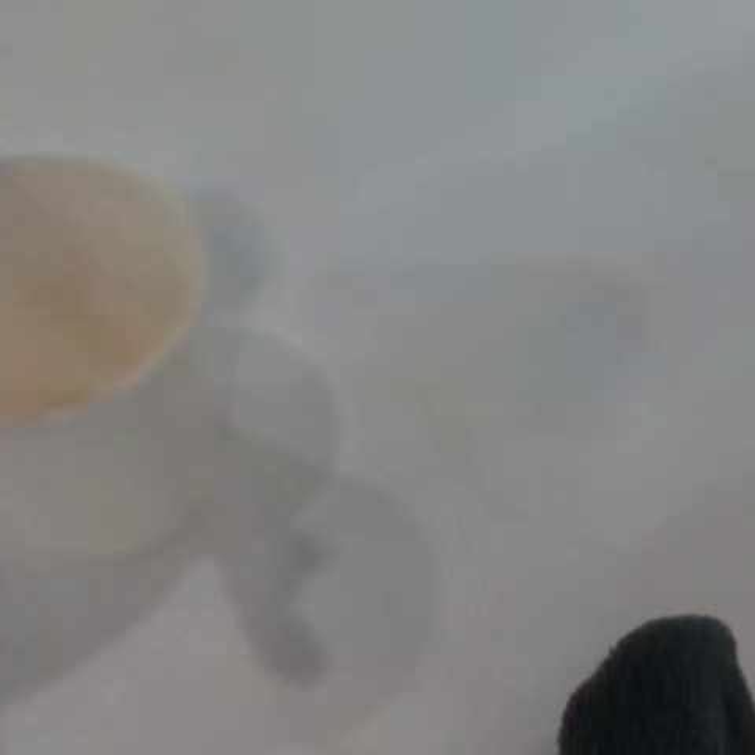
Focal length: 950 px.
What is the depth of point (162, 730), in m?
0.232
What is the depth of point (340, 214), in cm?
32.4
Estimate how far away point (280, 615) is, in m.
0.248
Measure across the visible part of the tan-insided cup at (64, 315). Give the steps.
Physical size ≈ 10.3 cm
Opposite edges: (64, 158), (64, 552)
Size in pixels = 552 − 158 = 394 px
